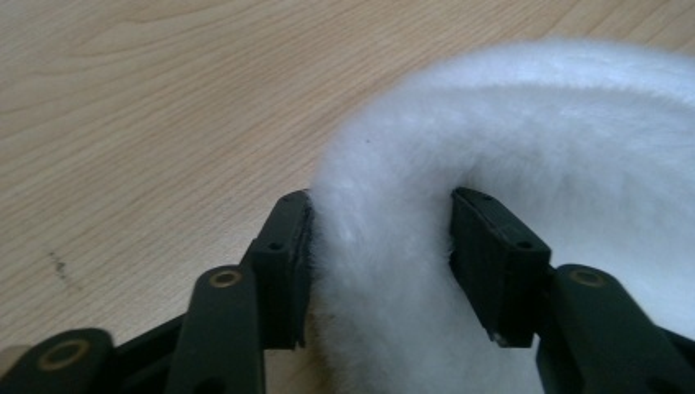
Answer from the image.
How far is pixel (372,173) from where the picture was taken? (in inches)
Close to 3.9 inches.

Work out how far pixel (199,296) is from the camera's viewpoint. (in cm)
Maybe 6.1 centimetres.

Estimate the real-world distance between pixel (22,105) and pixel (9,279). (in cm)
About 5.8 centimetres apart.

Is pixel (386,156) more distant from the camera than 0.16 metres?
no

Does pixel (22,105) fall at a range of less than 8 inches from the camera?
yes

